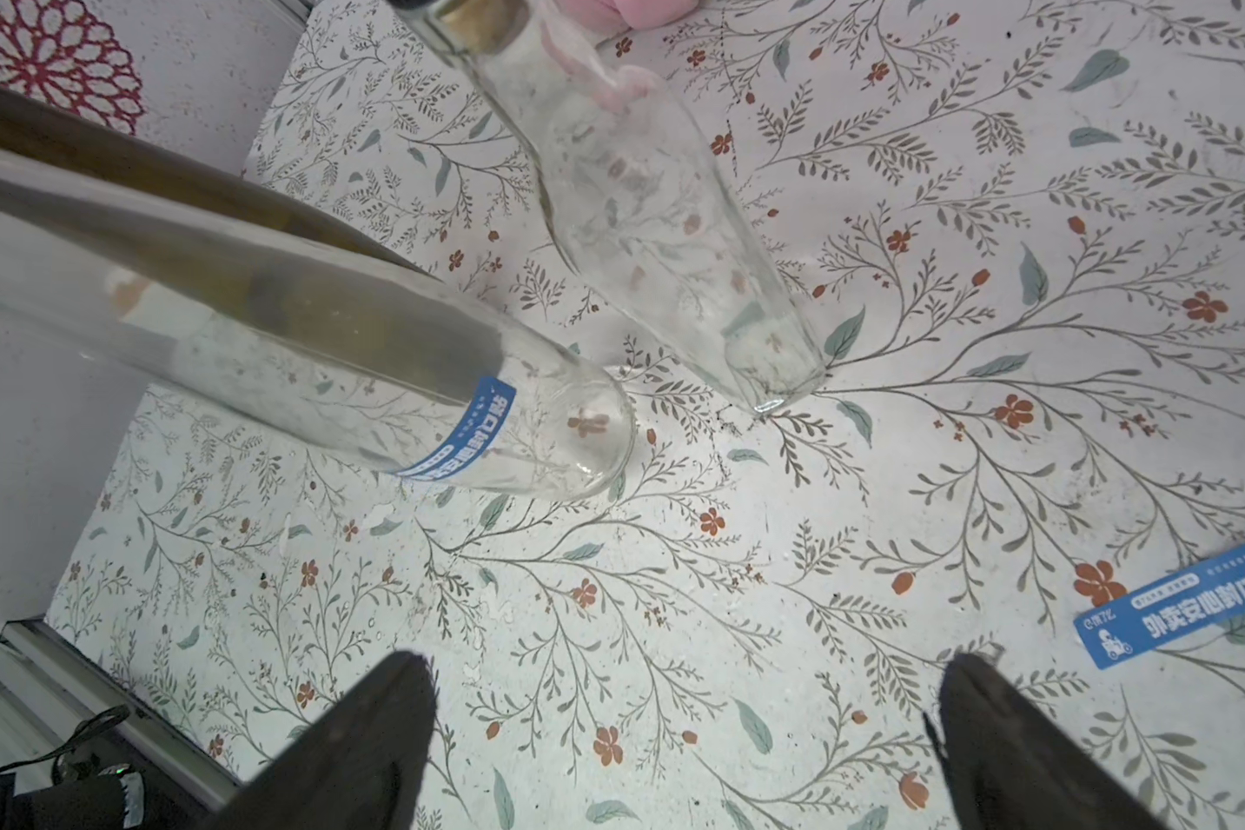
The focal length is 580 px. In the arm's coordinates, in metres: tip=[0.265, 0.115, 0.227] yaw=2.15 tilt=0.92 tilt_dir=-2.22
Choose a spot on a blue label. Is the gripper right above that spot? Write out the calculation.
Blue label: pixel (469, 430)
Going straight down, the gripper lands at: (872, 641)
Offset right in the picture ≈ -0.129 m
Offset up in the picture ≈ 0.073 m
Picture right, in the arm's axes = (cos(yaw), sin(yaw)) = (cos(2.15), sin(2.15)) = (-0.547, 0.837)
Picture up, in the arm's axes = (-sin(yaw), cos(yaw)) = (-0.837, -0.547)
Move = offset right · picture right + offset up · picture up = -0.129 · (-0.547, 0.837) + 0.073 · (-0.837, -0.547) = (0.009, -0.148) m
Target = tip + move = (0.265, 0.115) + (0.009, -0.148) = (0.274, -0.033) m
Length of the move = √(0.009² + (-0.148)²) = 0.148 m
Lined up (within 0.02 m)? 0.148 ≥ 0.02, so no
